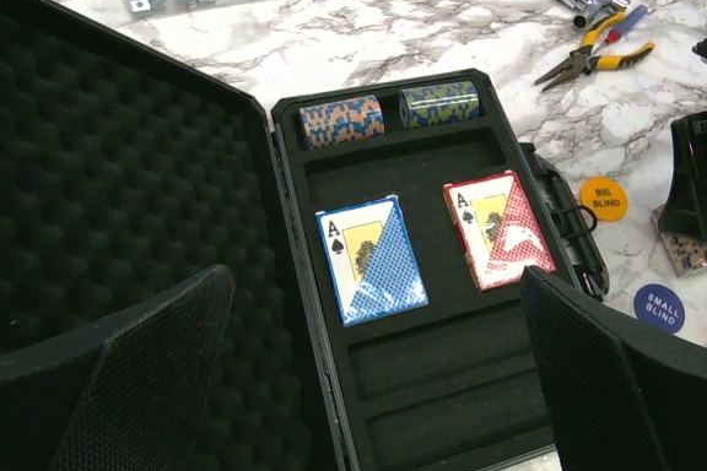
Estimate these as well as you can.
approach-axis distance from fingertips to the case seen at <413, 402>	0.035 m.
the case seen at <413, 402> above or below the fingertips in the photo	Below.
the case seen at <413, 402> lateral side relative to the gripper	Right.
